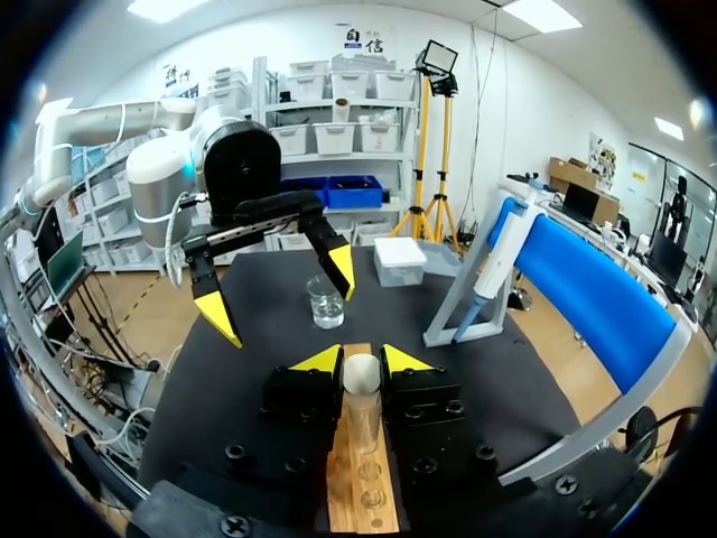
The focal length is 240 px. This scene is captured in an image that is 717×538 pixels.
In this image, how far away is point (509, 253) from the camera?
220mm

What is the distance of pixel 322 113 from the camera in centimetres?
178.5

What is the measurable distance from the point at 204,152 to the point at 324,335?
0.35 m

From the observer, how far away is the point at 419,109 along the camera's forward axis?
1433 millimetres

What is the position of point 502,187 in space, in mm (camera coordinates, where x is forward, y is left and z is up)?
(2051, -1433, 768)

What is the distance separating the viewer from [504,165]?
7.345 feet

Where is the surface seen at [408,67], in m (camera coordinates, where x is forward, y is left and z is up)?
(1.666, -0.429, 1.859)

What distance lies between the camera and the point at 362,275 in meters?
0.59

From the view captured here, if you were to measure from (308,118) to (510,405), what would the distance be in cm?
223.1

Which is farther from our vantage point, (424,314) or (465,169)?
(465,169)

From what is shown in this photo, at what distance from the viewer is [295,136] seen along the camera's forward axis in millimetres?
1503

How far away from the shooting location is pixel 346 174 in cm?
220.9

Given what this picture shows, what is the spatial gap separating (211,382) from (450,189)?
256.5 centimetres

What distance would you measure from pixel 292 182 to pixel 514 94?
2704 millimetres

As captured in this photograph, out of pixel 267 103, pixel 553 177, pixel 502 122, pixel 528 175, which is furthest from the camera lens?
pixel 553 177

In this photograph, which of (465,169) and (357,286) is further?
(465,169)

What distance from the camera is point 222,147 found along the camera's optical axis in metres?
0.14

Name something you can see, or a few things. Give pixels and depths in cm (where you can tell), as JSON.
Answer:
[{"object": "white box", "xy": [400, 261], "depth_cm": 51.7}, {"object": "small beaker", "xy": [325, 303]}]
